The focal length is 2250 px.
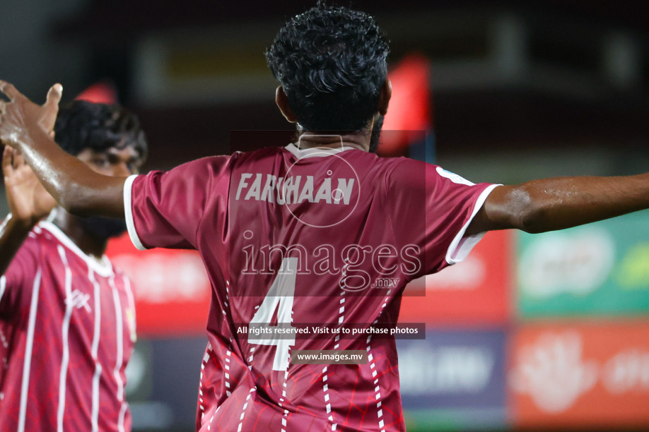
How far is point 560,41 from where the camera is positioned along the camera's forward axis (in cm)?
3410

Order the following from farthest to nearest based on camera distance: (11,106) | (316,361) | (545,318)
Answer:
1. (545,318)
2. (11,106)
3. (316,361)

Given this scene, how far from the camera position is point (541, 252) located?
56.9 ft

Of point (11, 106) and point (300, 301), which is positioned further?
point (11, 106)

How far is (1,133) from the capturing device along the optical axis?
4973mm

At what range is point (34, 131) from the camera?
4891 millimetres

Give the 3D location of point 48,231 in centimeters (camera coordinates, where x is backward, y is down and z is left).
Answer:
(-621, 4, 76)

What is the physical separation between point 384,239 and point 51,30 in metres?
36.1

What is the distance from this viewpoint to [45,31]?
40.1 metres

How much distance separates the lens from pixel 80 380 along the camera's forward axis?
594 cm

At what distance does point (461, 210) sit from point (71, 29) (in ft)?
115

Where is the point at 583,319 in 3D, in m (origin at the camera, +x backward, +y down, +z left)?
(-17.16, 0.79, -1.98)

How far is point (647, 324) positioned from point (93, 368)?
450 inches

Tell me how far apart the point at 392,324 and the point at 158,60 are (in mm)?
32381

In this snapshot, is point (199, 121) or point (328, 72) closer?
point (328, 72)

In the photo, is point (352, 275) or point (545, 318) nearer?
point (352, 275)

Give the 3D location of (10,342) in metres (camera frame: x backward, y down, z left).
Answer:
(-5.91, 0.33, 0.82)

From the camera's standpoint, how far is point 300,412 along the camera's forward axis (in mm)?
4085

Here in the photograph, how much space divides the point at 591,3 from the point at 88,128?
96.9ft

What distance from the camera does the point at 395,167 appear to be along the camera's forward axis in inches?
166

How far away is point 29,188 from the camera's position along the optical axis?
5455mm

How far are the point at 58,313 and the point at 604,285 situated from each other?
1168cm

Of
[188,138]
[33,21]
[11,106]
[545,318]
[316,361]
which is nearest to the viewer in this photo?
[316,361]
